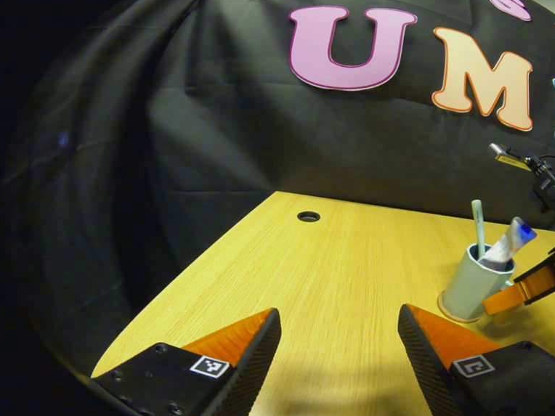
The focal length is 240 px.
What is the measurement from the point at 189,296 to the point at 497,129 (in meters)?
0.82

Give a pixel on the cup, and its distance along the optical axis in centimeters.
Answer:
(471, 284), 20.1 centimeters

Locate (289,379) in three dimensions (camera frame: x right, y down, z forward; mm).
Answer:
(-5, 197, 177)

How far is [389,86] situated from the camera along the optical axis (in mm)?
442

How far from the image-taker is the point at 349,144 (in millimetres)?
548

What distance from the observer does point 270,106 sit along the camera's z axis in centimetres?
54.8

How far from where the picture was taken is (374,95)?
1.525 feet

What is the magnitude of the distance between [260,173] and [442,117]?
0.52 m

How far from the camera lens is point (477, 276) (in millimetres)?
194

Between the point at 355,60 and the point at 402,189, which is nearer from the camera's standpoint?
the point at 355,60

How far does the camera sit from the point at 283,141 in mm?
590

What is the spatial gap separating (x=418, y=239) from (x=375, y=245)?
0.364 feet

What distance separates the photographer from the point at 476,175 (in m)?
0.47

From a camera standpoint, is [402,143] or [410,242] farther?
[402,143]

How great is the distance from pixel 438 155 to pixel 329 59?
1.315 feet

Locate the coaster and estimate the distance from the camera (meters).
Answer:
(451,313), 0.228 meters

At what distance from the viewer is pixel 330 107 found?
510 mm

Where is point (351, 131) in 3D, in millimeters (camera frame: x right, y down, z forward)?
(176, -220, 528)

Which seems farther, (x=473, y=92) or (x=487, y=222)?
(x=487, y=222)
